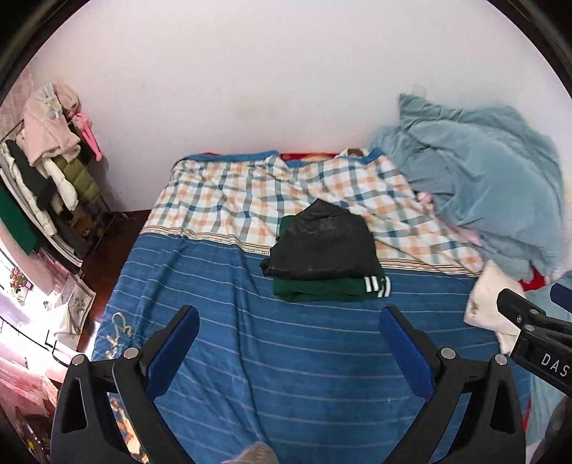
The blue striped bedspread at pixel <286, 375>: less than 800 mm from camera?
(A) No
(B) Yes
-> B
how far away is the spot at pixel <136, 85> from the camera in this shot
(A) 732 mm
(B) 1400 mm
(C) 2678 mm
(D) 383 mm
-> A
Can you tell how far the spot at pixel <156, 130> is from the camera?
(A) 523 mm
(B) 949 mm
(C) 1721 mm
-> B
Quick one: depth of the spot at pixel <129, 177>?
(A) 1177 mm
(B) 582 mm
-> A
